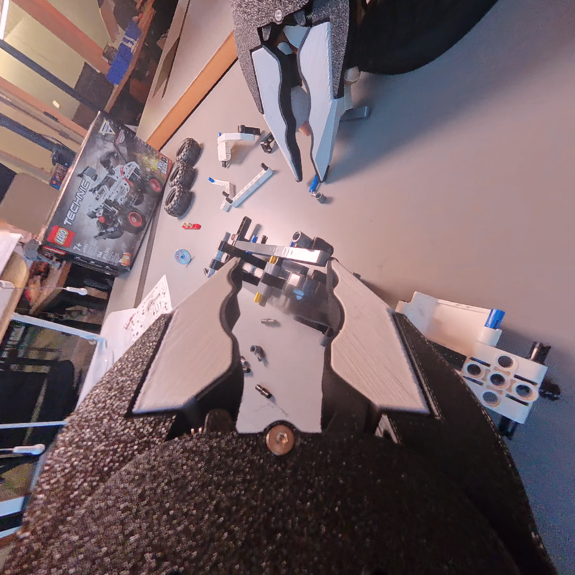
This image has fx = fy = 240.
Query: Give the 3D distance separating the spot at pixel (464, 410) and the spot at pixel (315, 147). Answer in centimetres.
Result: 20.9
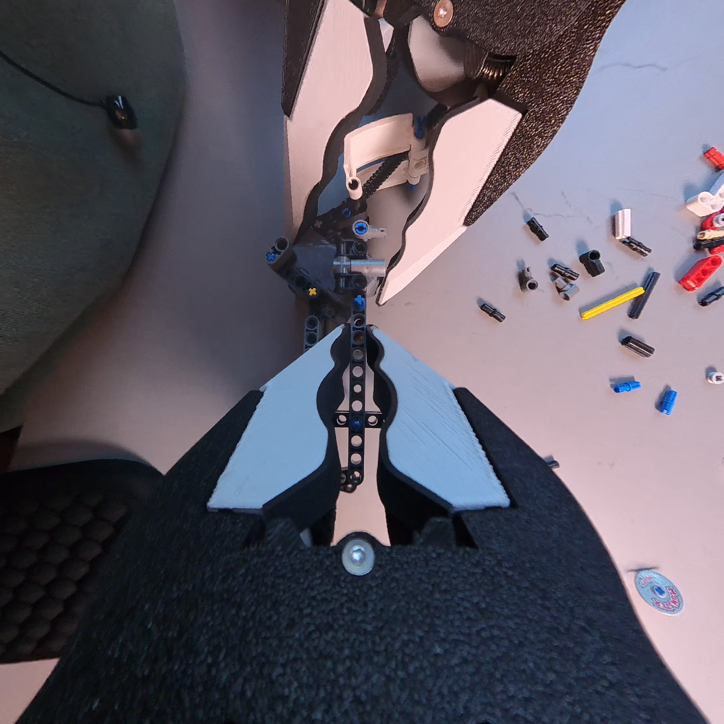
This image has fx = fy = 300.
Query: Give the 3D distance separating the spot at pixel (231, 23) and the spot at pixel (121, 331). Answer in centimetres.
Result: 21.2
